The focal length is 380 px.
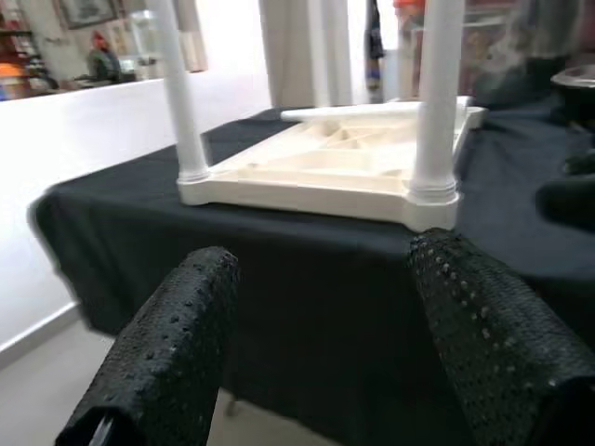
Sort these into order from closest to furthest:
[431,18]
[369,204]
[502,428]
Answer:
[502,428]
[431,18]
[369,204]

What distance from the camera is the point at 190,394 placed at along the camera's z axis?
0.214 feet

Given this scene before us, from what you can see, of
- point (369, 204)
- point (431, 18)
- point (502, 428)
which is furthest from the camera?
point (369, 204)

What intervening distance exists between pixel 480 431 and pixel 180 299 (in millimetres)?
61

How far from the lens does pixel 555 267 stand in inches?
12.40

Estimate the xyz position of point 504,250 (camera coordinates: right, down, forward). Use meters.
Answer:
(0.186, 0.025, 0.339)

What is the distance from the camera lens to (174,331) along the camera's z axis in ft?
0.21

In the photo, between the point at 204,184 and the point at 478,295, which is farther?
the point at 204,184

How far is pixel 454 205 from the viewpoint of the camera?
1.219 ft

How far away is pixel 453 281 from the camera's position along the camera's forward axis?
7.8 centimetres

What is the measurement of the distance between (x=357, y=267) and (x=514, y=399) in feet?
1.06

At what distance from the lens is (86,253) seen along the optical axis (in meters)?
0.72

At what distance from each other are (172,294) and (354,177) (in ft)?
1.20

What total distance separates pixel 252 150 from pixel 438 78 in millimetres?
358

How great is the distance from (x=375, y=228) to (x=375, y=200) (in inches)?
1.27

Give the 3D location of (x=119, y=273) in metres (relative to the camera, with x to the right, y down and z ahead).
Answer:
(-0.322, 0.092, 0.680)

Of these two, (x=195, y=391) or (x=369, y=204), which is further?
(x=369, y=204)

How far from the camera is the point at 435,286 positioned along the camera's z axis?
0.287 feet

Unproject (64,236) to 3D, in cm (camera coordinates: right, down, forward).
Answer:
(-46.4, 2.7, 74.8)

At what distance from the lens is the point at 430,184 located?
1.231ft

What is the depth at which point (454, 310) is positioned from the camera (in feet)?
0.25

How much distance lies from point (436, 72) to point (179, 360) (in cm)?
34.5

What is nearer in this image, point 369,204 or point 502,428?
point 502,428
